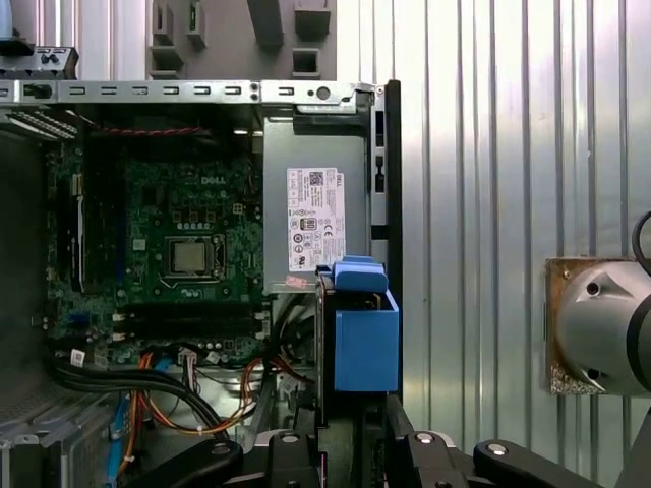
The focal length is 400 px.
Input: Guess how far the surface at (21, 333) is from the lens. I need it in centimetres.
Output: Somewhere near 40 cm.
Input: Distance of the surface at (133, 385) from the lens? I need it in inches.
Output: Around 15 in.
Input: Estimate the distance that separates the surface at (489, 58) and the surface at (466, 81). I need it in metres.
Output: roughly 0.04 m
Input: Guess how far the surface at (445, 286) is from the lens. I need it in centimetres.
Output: Somewhere near 47 cm.
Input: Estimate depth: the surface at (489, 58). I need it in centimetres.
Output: Close to 47 cm.
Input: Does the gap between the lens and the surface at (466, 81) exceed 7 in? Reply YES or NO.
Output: YES.
